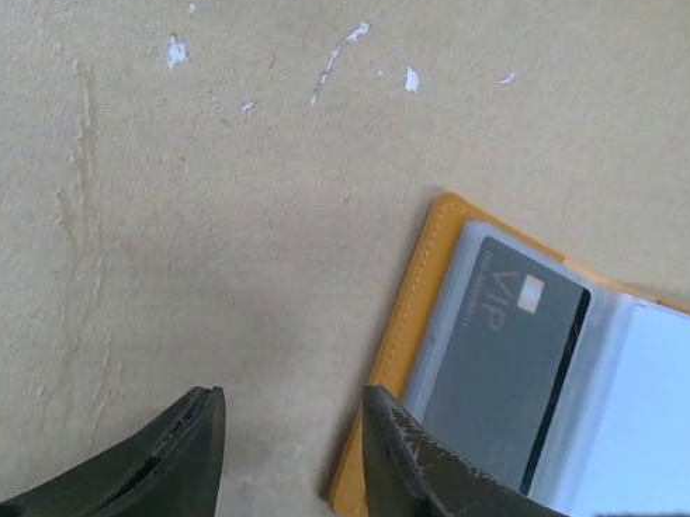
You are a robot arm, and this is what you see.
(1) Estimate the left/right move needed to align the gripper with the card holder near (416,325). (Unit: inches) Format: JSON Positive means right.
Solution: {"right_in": 1.4}
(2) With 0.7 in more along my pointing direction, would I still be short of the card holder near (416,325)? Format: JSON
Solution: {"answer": true}
